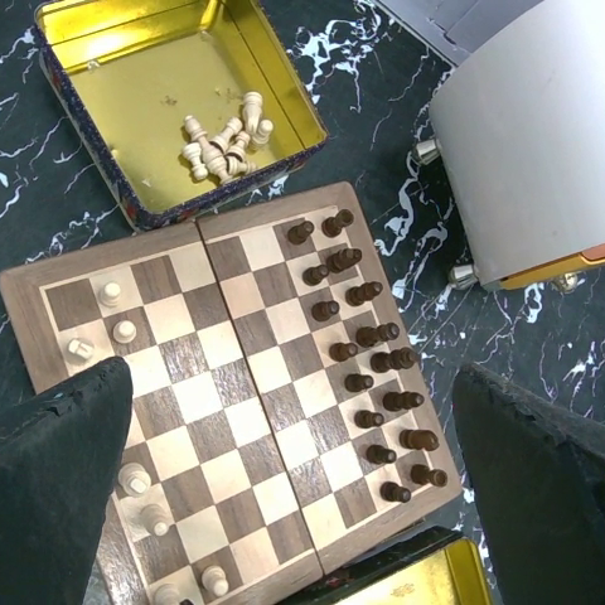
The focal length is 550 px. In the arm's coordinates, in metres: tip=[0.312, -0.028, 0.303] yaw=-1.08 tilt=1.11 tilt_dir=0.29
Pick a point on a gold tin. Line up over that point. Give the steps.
Gold tin: at (67, 81)
Where the gripper would land: (160, 400)
Gap right in the image ≈ -0.078 m
Gap up in the image ≈ 0.216 m
Image right, in the arm's axes = (cos(yaw), sin(yaw)) = (cos(-1.08), sin(-1.08)) = (0.471, -0.882)
Image up, in the arm's axes = (-sin(yaw), cos(yaw)) = (0.882, 0.471)
Move = gap right × image right + gap up × image up = -0.078 × (0.471, -0.882) + 0.216 × (0.882, 0.471) = (0.154, 0.171) m
New position = tip + move = (0.312, -0.028) + (0.154, 0.171) = (0.466, 0.143) m
Length of the move = √(0.154² + 0.171²) = 0.230 m
Lined up before moving (within 0.02 m)? 0.230 ≥ 0.02, so no
